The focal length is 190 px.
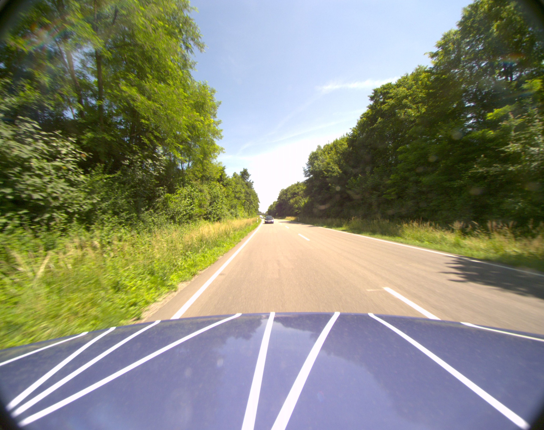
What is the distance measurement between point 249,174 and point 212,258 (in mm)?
60422

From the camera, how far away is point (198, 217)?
16.0 m

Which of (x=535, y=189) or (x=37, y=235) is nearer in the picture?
(x=37, y=235)

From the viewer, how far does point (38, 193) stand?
4.81 m

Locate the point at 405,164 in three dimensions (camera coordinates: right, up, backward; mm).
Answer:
(12498, 4971, -18052)

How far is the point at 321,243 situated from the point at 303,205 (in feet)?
160

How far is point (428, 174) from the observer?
16389 millimetres

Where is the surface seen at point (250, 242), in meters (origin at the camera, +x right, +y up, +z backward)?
(-1.46, -1.61, -12.22)

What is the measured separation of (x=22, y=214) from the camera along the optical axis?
4983 millimetres

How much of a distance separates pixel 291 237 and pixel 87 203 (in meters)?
10.8

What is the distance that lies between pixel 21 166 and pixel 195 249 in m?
5.13

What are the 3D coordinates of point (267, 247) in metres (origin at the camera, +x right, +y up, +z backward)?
(-0.27, -1.60, -10.03)

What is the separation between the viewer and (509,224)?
9.12m

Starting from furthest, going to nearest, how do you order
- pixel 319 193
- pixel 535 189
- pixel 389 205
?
1. pixel 319 193
2. pixel 389 205
3. pixel 535 189

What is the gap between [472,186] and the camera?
11.1 m

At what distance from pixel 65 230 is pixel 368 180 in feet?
89.4

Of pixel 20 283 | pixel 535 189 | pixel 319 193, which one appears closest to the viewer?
pixel 20 283

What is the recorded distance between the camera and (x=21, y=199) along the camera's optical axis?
463cm

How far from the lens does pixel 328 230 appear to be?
18.8 m

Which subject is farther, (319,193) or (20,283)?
(319,193)

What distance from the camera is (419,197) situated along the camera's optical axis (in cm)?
1599

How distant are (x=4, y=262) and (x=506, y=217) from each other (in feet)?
57.2

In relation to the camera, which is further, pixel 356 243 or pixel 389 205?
pixel 389 205
